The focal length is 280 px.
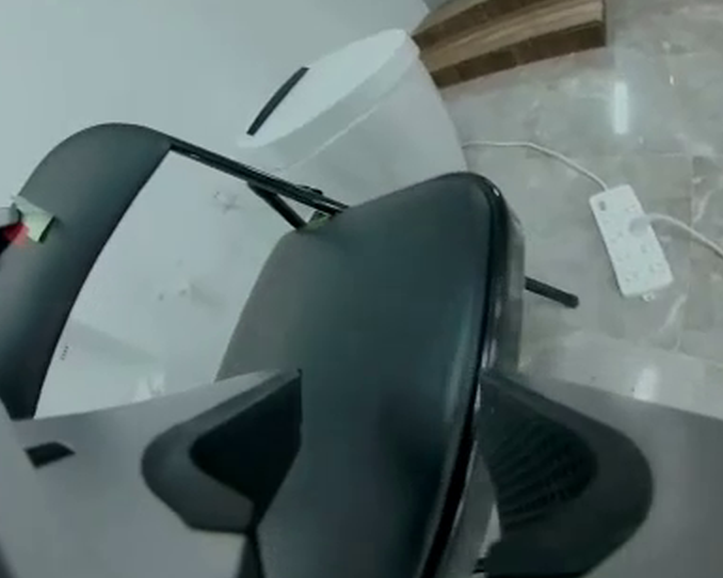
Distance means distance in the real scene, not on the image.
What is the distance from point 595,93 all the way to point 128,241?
1568 millimetres

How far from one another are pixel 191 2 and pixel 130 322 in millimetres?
1235

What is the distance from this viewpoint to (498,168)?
70.1 centimetres

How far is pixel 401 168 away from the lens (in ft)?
1.987

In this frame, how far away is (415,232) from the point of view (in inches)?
8.25

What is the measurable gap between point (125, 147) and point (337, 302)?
386 millimetres

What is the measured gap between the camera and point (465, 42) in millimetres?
936

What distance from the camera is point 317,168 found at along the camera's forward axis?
2.083 feet

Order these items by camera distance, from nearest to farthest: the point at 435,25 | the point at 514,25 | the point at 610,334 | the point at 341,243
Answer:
the point at 341,243, the point at 610,334, the point at 514,25, the point at 435,25

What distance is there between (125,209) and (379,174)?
502 millimetres

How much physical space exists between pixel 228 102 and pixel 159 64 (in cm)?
30.0

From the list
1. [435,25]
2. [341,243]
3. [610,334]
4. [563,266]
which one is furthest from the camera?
[435,25]

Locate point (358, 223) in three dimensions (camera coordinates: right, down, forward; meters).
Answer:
(-0.003, -0.052, 0.223)

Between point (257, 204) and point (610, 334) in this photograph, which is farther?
point (257, 204)

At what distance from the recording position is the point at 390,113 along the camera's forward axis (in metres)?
0.479

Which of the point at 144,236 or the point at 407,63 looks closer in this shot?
the point at 407,63

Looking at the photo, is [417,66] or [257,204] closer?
[417,66]

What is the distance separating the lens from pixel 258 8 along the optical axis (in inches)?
31.47

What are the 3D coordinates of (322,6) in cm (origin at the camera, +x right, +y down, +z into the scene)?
(-20.5, -128.5, 92.4)

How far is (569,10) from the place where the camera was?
550 millimetres

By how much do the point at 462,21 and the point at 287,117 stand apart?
115.9cm

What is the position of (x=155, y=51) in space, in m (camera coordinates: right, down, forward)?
(-0.767, -0.800, 0.679)

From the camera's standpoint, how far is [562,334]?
0.456 m
